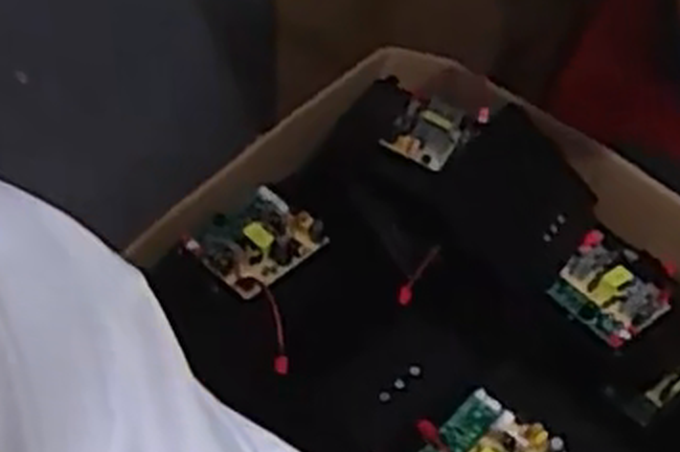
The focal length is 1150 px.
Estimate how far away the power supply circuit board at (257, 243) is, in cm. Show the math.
Opposite edges: (215, 278), (306, 211)
Physical size ~ 10.1 cm
Size in pixels = sqrt((306 - 215)**2 + (278 - 211)**2) = 113 px
Distance from the camera = focal length * physical size / size in pixels = 1150 * 10.1 / 113 = 102.8 cm
